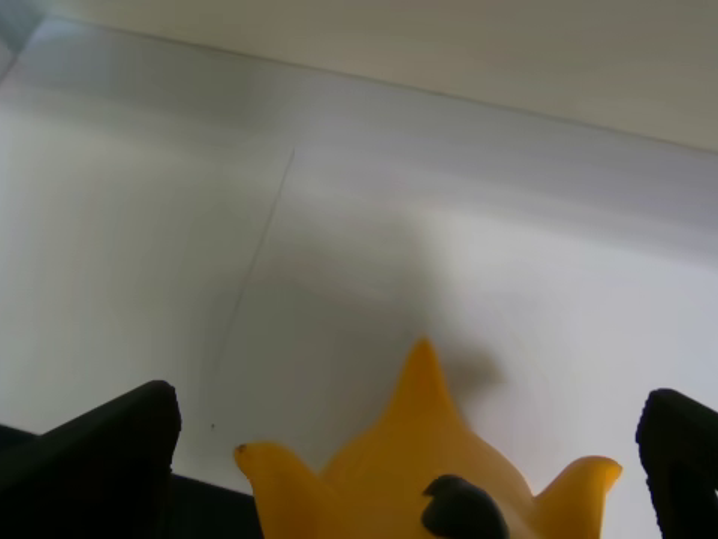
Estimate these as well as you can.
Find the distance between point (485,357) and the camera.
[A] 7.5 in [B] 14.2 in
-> A
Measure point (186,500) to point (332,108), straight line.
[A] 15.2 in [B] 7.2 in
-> B
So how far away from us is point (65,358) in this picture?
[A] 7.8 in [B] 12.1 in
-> A
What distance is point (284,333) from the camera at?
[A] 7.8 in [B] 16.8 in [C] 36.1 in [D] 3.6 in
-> A
